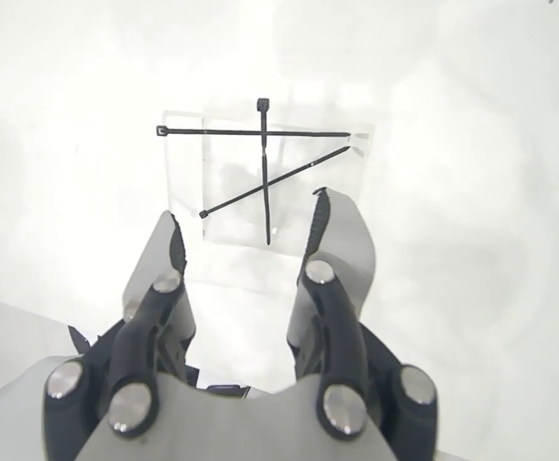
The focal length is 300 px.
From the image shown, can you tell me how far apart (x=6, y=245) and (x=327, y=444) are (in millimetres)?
298

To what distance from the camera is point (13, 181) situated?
0.190 metres

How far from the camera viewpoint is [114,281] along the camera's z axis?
220 millimetres

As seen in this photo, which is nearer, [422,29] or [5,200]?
[422,29]

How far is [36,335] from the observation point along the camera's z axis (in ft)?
4.661

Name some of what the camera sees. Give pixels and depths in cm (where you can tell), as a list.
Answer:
- tabletop [33,28]: 14.3 cm
- clear square plate [230,165]

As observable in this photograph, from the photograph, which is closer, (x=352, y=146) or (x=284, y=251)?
(x=352, y=146)

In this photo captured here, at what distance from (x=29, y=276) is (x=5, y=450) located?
267mm

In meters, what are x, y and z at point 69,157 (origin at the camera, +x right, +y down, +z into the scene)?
(-0.148, -0.052, 0.177)

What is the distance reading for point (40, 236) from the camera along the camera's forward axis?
210mm

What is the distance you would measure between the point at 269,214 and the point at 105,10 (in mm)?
147

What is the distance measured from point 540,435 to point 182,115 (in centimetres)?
32.4

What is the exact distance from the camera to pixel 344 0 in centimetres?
12.8

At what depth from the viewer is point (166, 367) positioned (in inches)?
2.61

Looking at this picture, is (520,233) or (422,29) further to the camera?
(520,233)

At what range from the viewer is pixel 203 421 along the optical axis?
0.216 ft

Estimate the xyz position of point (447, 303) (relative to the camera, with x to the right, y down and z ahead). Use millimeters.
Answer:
(103, 44, 189)

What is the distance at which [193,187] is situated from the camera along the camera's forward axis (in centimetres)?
17.6
